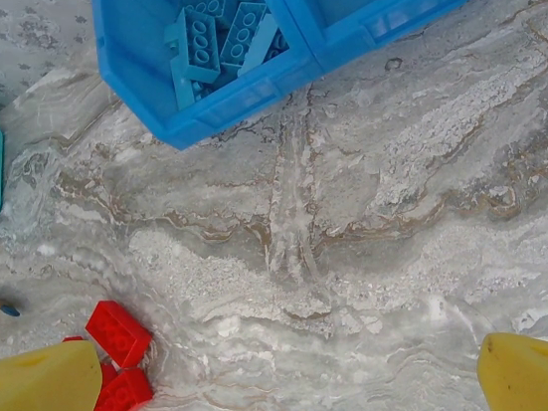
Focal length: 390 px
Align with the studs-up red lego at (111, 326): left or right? Left for the studs-up red lego at (111, 326).
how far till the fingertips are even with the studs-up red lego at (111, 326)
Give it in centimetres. The studs-up red lego at (111, 326) is 21.3cm ahead.
